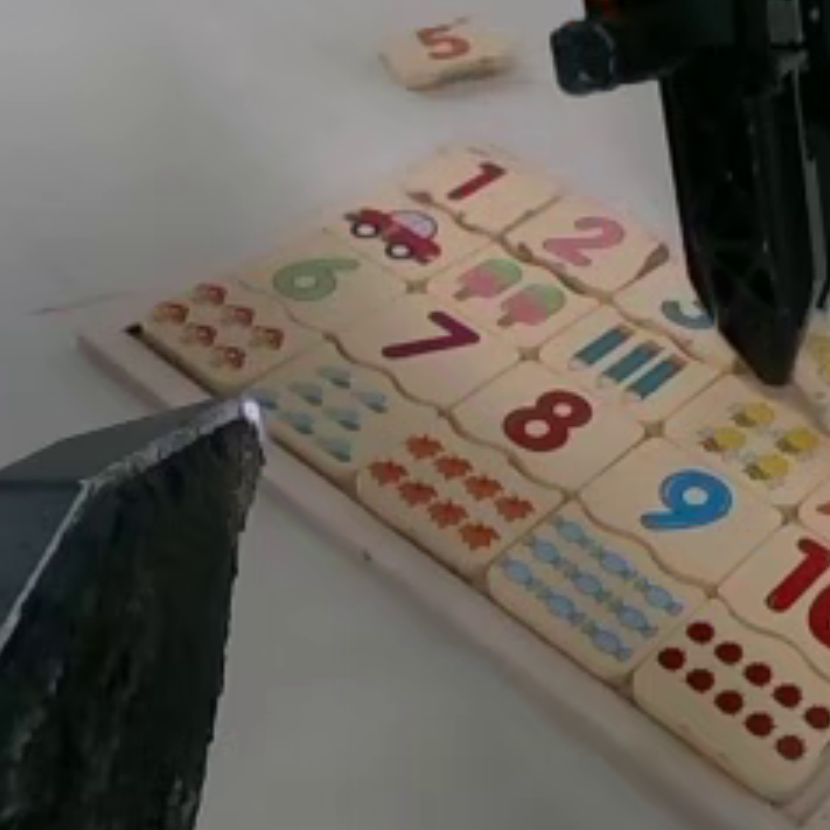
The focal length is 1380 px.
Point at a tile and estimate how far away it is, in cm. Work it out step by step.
Location: (576, 576)
Opposite edges: (522, 541), (657, 641)
Size in pixels = sqrt((657 - 522)**2 + (641 - 541)**2) = 168 px
Actual size ~ 3.4 cm
Depth = focal length * actual size / size in pixels = 1380 * 3.4 / 168 = 27.9 cm
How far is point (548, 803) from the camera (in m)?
0.233
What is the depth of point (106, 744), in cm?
7.3
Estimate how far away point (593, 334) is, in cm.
32.2
